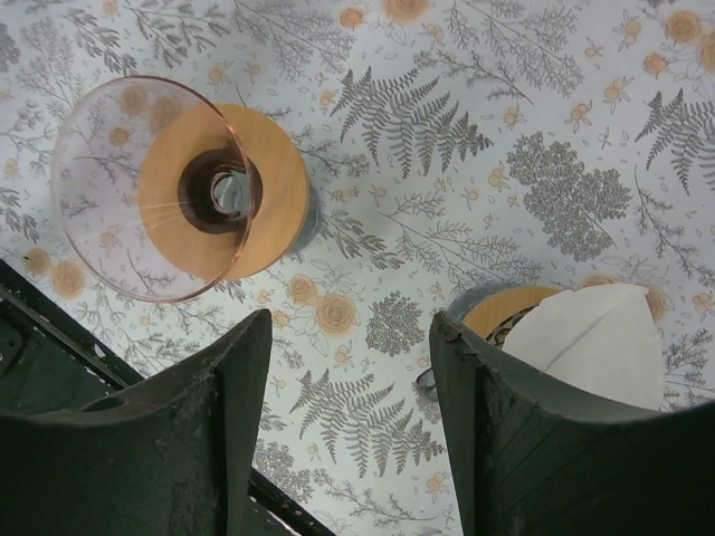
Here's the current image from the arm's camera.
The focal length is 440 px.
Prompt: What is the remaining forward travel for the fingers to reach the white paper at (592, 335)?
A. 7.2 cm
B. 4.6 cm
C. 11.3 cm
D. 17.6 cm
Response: B

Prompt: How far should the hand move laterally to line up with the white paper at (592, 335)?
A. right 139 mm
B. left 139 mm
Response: A

